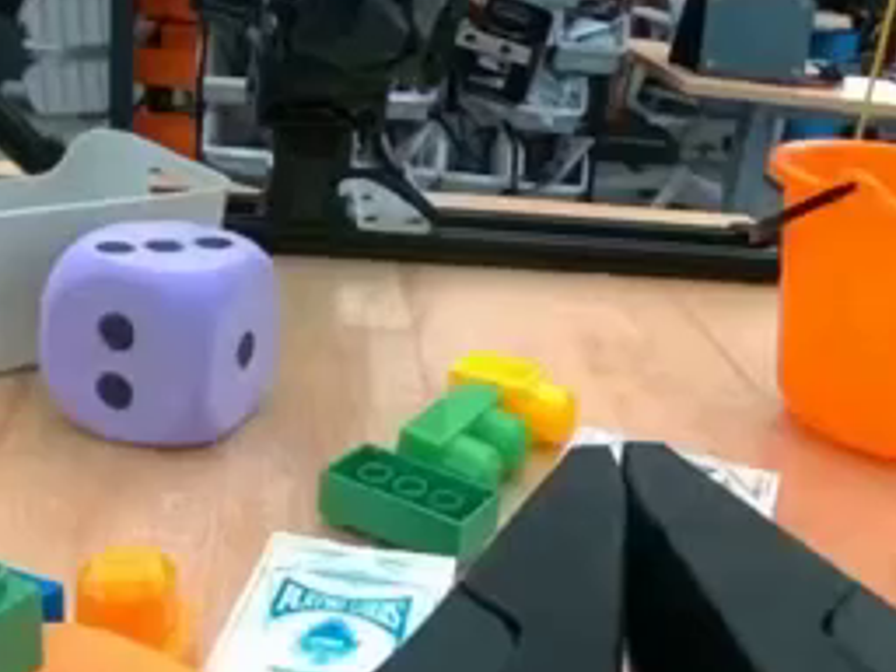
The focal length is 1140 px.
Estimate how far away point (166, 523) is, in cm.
43.1
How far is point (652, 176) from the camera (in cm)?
394.6
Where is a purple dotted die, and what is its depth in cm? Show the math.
Position in the image: (159, 309)
Endpoints: (40, 332), (274, 332)
Span in pixels = 274 - 40 = 234 px
Real span ≈ 9.8 cm
Depth = focal length · real span / span in pixels = 1140 · 9.8 / 234 = 47.7 cm
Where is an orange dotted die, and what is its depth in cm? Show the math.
Position in the image: (127, 582)
Endpoints: (75, 602), (180, 602)
Span in pixels = 180 - 75 = 105 px
Real span ≈ 2.8 cm
Depth = focal length · real span / span in pixels = 1140 · 2.8 / 105 = 30.4 cm
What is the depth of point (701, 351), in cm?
67.1
